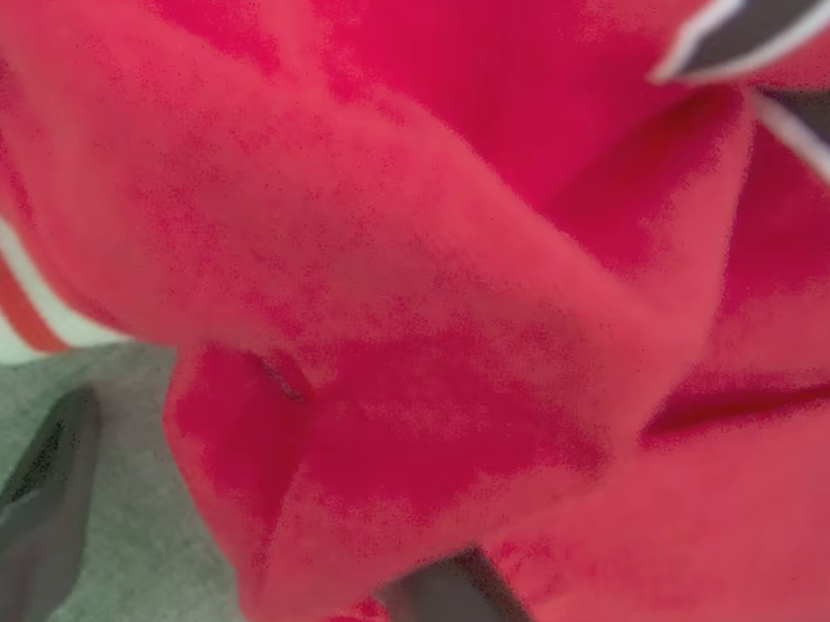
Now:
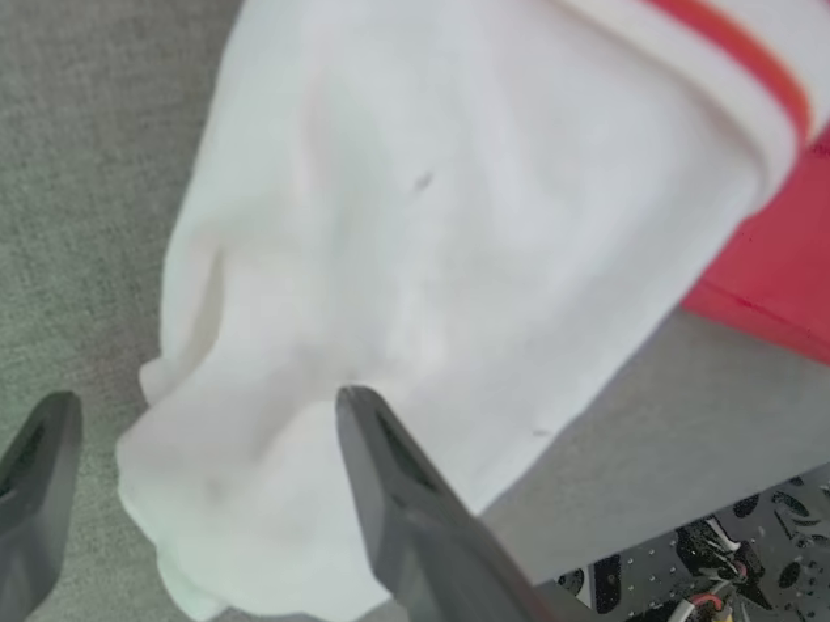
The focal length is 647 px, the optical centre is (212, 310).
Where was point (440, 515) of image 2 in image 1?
on the gripper
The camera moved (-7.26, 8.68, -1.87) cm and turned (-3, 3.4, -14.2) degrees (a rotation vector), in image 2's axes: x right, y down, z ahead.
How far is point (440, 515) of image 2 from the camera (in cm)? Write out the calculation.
Match in image 1: it moves with the camera, so can't triangulate
Depth by eye ≈ 7.6 cm
